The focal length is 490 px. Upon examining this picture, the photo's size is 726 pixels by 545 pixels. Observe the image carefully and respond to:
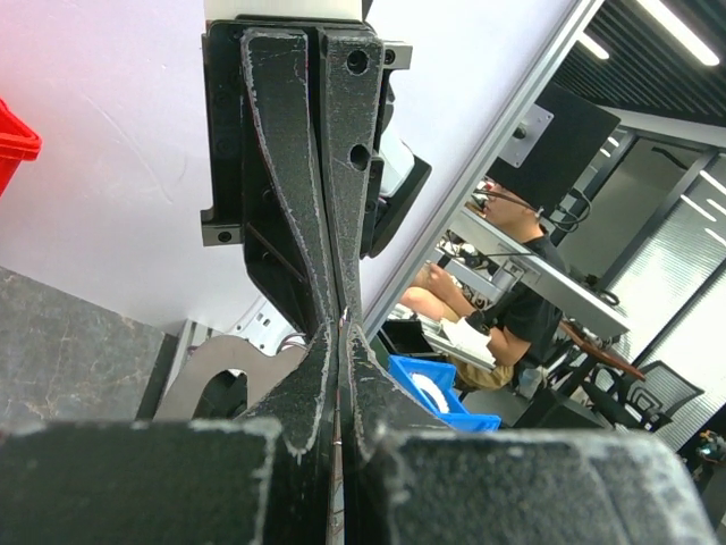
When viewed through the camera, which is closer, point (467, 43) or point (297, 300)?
point (297, 300)

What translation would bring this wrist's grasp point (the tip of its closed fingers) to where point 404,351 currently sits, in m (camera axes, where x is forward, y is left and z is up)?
(0.980, -0.101, -0.162)

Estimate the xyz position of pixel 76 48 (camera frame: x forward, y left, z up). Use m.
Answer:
(0.657, 0.396, 0.310)

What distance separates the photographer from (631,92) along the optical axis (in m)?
4.901

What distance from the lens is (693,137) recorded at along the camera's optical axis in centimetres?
455.3

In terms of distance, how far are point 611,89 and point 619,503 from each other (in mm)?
5956

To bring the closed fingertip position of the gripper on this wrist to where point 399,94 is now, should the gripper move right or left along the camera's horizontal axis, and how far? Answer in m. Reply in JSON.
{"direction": "right", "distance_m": 0.063}

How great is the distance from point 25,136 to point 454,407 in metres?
0.855

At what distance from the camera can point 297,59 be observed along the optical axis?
0.548ft

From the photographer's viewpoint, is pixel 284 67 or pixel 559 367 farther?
pixel 559 367

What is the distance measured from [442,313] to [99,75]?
1.163m

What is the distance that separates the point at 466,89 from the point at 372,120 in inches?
25.89

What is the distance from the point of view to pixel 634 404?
367.0cm

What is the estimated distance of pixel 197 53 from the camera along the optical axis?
0.687 meters

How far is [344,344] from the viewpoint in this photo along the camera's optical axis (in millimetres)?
123

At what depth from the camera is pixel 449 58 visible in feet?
2.463

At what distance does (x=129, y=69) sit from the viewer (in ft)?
2.230

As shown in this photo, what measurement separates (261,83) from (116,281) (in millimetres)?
732

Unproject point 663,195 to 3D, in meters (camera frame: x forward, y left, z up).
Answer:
(4.668, -2.811, 0.719)

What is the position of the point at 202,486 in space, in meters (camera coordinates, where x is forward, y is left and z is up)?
(0.030, 0.010, -0.013)

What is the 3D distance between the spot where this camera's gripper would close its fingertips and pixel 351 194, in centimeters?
5.5

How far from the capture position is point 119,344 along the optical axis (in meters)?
0.701

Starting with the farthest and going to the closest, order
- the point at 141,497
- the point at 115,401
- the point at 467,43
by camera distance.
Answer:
1. the point at 467,43
2. the point at 115,401
3. the point at 141,497

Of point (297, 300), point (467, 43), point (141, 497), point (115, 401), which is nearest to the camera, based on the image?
point (141, 497)

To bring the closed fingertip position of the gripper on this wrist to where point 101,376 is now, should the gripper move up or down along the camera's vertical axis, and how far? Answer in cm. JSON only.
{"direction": "down", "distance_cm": 11.8}

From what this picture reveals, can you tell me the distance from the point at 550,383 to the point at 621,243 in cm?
182.1

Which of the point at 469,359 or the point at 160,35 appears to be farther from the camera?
the point at 469,359
